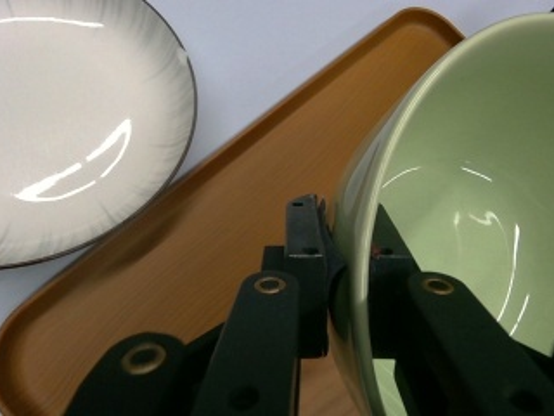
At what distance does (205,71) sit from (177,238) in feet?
0.377

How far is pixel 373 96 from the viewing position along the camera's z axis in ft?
0.899

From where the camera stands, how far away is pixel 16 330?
189 mm

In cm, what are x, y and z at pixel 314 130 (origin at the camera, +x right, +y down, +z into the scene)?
(2.6, -5.3, 25.6)

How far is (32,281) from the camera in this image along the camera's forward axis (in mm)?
200

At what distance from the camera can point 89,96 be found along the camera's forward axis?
227 millimetres

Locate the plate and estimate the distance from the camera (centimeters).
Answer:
(49, 130), 21.7 centimeters

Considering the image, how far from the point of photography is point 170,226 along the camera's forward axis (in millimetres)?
221

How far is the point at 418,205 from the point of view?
0.132 meters

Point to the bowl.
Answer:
(525,174)

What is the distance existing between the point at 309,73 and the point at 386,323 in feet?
0.764

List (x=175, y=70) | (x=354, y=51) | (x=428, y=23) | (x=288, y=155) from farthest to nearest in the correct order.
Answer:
(x=428, y=23) → (x=354, y=51) → (x=288, y=155) → (x=175, y=70)

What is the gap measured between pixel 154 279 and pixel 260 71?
0.156 m

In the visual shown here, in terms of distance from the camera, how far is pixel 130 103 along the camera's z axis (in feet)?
0.755

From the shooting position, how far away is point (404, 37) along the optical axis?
29.5cm

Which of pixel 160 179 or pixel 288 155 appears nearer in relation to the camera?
pixel 160 179

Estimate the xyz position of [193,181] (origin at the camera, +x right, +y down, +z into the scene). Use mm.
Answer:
(-50, -16, 225)

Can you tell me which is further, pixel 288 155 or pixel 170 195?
pixel 288 155

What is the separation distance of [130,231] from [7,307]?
2.72 inches
